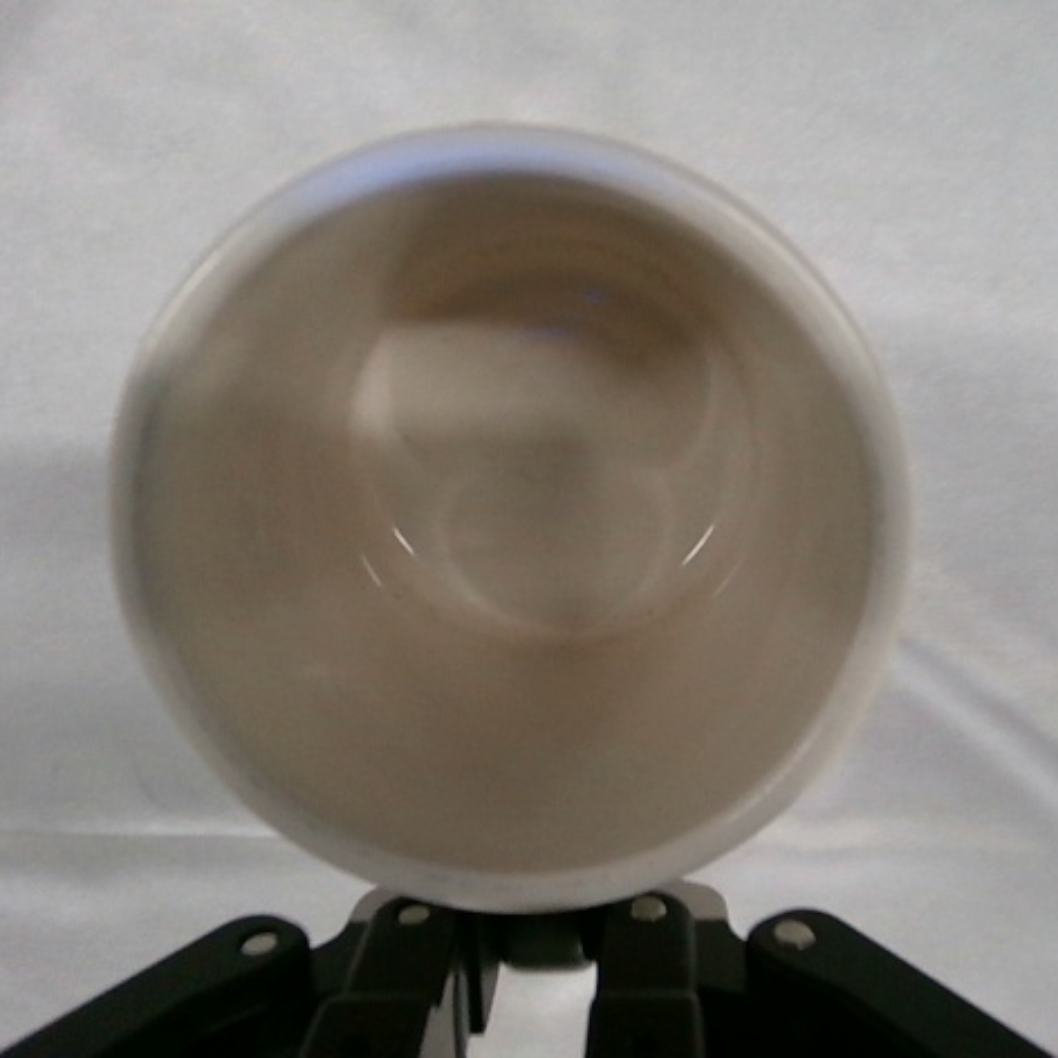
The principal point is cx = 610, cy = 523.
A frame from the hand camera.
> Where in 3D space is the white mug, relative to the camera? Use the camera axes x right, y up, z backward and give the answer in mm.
(-21, 0, -183)
